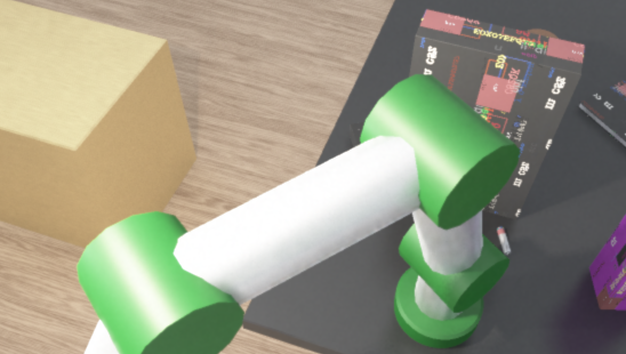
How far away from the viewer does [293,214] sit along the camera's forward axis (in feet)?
1.47

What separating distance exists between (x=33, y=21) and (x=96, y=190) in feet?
1.72

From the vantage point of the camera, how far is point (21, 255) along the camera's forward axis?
178.5cm

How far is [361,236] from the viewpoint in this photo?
47.3 cm

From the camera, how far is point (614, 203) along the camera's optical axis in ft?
3.02

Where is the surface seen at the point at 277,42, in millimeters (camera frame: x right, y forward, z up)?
(-138, 2378, 524)

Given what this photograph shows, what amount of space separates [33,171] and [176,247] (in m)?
1.23

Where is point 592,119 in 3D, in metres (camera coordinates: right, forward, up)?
(0.494, 1.037, 0.102)

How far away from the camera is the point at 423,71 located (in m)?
0.76

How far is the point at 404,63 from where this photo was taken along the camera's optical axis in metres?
1.13

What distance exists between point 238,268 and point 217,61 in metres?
1.96

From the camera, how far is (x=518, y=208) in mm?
883

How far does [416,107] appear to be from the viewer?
46.8 centimetres

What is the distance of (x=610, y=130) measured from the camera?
101.2 centimetres

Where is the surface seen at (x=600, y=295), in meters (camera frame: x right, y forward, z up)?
(0.398, 0.809, -0.164)
